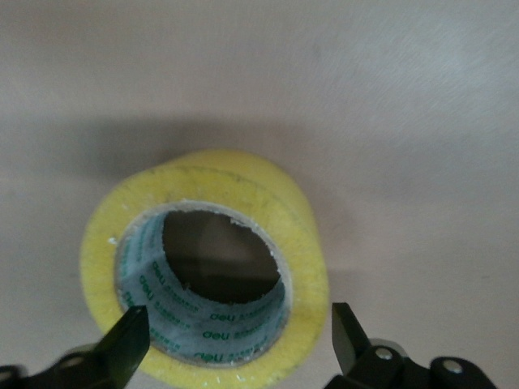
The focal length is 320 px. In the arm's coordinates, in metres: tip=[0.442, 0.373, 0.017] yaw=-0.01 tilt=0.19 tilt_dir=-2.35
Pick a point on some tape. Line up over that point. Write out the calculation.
Tape: pixel (209, 344)
Going straight down, the gripper lands at: (245, 294)
Offset right in the image ≈ -0.014 m
Offset up in the image ≈ -0.011 m
Image right, in the arm's axes = (cos(yaw), sin(yaw)) = (cos(-0.01), sin(-0.01)) = (1.000, -0.010)
Image up, in the arm's axes = (-sin(yaw), cos(yaw)) = (0.010, 1.000)
Move = offset right * image right + offset up * image up = -0.014 * (1.000, -0.010) + (-0.011) * (0.010, 1.000) = (-0.014, -0.011) m
Target = tip + move = (0.442, 0.373) + (-0.014, -0.011) = (0.428, 0.362) m
Distance to move = sqrt((-0.014)^2 + (-0.011)^2) = 0.018 m
Lined up before the move (within 0.02 m)? 0.018 < 0.02, so yes
